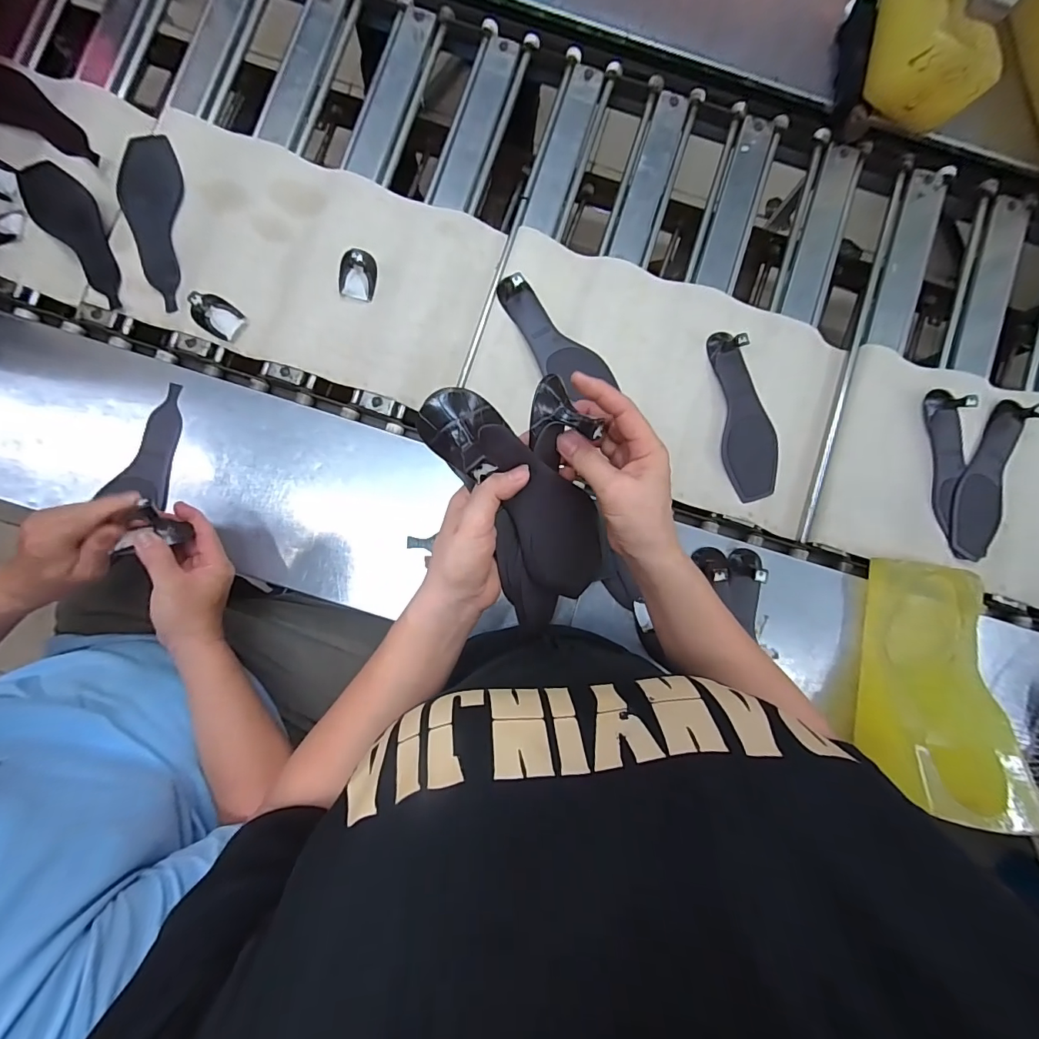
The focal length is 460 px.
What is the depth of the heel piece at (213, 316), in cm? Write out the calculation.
Opposite edges: (187, 297), (242, 332)
Actual size ≈ 8.8 cm
Size in pixels = √((242 − 187)² + (332 − 297)²) = 65 px
Depth = focal length × actual size / size in pixels = 460 × 8.8 / 65 = 62.3 cm
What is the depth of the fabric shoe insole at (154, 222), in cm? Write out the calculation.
Opposite edges: (172, 147), (166, 311)
Actual size ≈ 23.0 cm
Size in pixels = √((172 − 166)² + (311 − 147)²) = 164 px
Depth = focal length × actual size / size in pixels = 460 × 23.0 / 164 = 64.5 cm
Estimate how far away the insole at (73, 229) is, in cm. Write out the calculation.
Opposite edges: (17, 172), (119, 291)
Actual size ≈ 21.6 cm
Size in pixels = √((119 − 17)² + (291 − 172)²) = 157 px
Depth = focal length × actual size / size in pixels = 460 × 21.6 / 157 = 63.3 cm
